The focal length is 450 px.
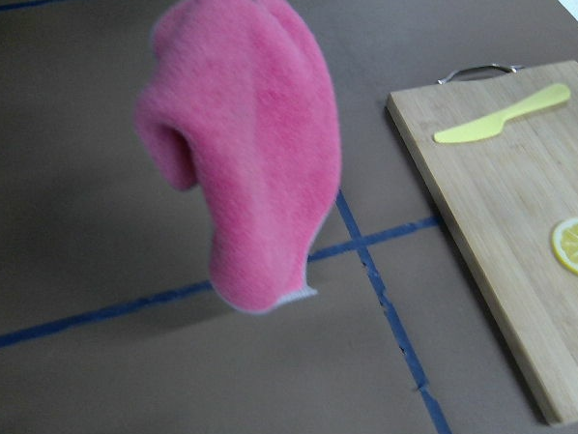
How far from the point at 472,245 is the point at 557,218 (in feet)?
0.297

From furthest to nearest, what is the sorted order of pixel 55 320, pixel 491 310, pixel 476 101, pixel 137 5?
pixel 137 5, pixel 476 101, pixel 491 310, pixel 55 320

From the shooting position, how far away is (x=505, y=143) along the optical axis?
44.9 cm

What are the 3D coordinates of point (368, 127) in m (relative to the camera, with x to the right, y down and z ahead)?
(0.084, -0.094, 0.469)

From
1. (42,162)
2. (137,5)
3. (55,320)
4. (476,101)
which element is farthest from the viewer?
(137,5)

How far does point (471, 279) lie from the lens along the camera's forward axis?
0.394 metres

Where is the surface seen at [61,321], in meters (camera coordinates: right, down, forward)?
(-0.180, 0.083, 0.351)

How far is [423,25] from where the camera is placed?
554 mm

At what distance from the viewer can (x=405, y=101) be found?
1.536 feet

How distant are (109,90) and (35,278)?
21.2 centimetres

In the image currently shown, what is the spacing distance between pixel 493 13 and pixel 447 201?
0.319m

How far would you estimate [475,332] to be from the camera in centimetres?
37.2

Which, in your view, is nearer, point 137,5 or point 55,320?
point 55,320

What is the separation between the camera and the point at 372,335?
1.197 ft

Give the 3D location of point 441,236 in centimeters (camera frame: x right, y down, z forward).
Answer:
(14.0, 1.8, 41.2)

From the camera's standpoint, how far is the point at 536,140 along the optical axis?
454mm

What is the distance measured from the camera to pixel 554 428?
340 millimetres

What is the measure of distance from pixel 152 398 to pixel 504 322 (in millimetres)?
283

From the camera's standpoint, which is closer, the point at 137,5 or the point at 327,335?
the point at 327,335

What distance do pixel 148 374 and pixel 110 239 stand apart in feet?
0.400

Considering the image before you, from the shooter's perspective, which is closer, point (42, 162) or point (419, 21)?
point (42, 162)

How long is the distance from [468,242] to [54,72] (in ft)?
1.488

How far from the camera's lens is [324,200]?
0.289 metres
